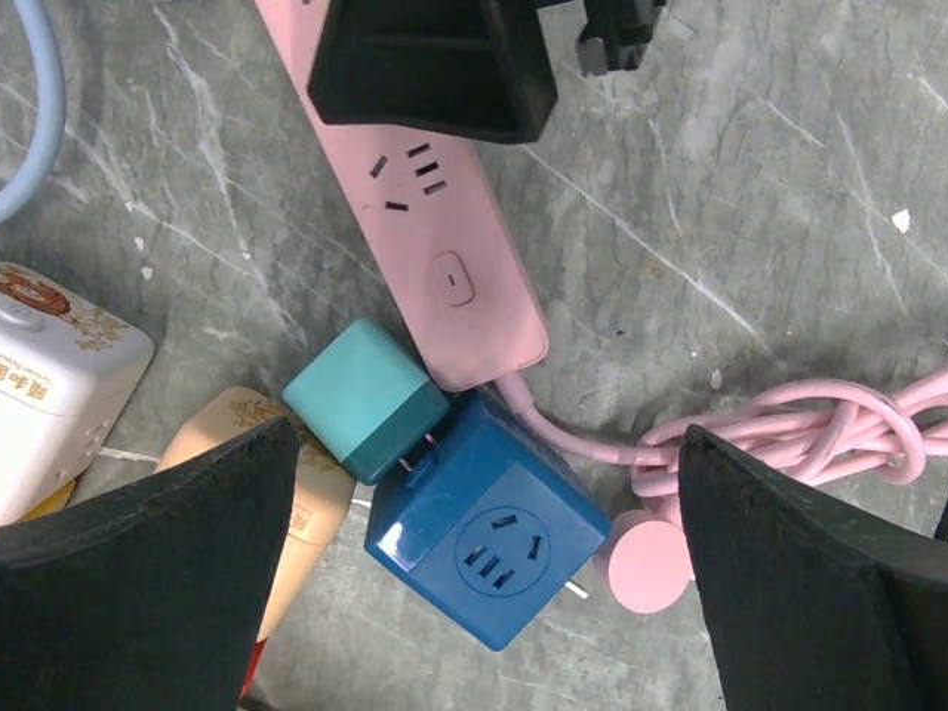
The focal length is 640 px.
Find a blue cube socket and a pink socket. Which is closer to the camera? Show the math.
Blue cube socket: pixel (486, 525), depth ≈ 20.4 cm
Pink socket: pixel (643, 566), depth ≈ 24.8 cm
Comparison: 20.4 < 24.8
Answer: blue cube socket
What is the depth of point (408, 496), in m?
0.204
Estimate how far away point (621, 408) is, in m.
0.269
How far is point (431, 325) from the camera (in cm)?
21.7
